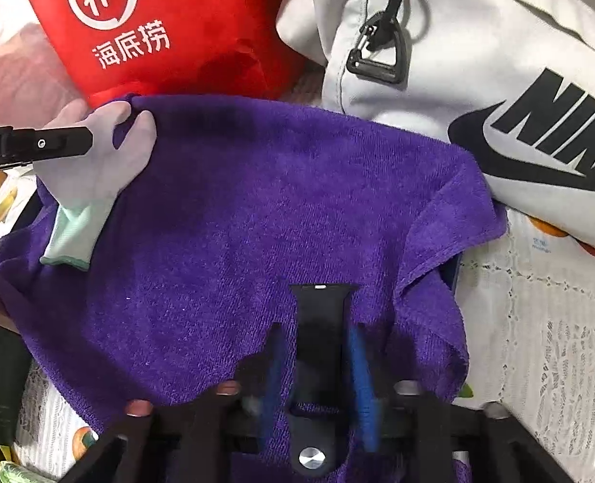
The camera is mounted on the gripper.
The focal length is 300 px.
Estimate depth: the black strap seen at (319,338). 0.13 metres
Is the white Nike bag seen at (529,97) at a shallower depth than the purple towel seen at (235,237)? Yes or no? yes
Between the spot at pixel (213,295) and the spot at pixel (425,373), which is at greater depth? the spot at pixel (213,295)
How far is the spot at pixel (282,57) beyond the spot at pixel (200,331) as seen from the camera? 0.06 metres
